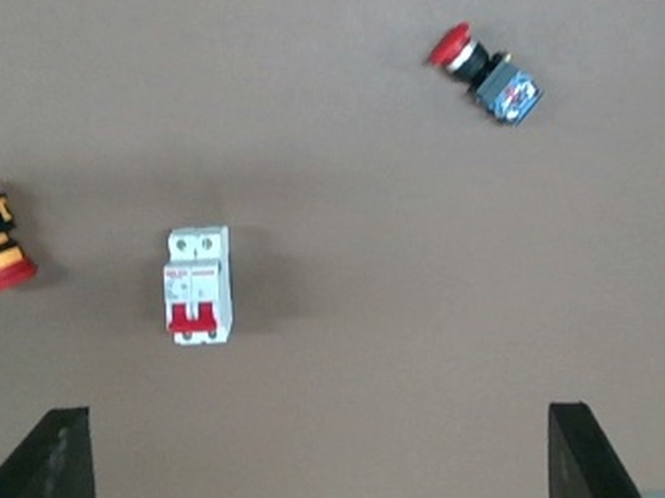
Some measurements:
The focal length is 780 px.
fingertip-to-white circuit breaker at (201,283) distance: 369 mm
